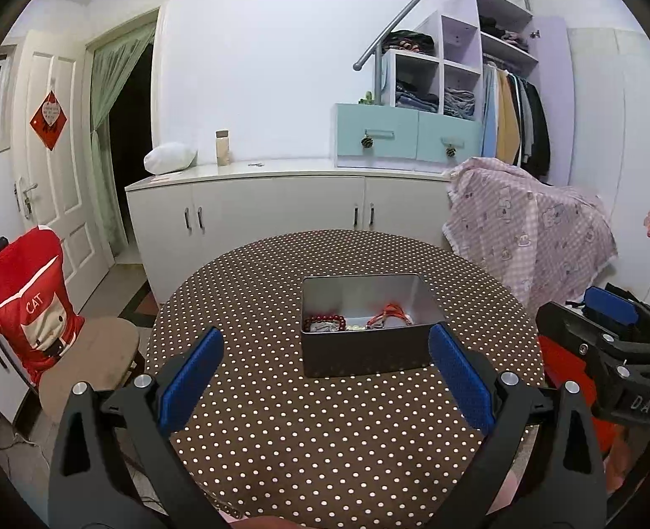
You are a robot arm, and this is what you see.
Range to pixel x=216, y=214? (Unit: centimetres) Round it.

Pixel x=216, y=214 sits about 104 cm away.

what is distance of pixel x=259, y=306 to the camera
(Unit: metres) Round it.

It's roughly 0.35 m from the lens.

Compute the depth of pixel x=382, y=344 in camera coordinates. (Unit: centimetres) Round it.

23 cm.

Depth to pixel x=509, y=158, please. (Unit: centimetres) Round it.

It's about 95 cm away.

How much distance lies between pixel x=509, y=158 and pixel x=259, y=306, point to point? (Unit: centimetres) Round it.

About 130 cm apart.

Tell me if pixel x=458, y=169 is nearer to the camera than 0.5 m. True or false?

False.

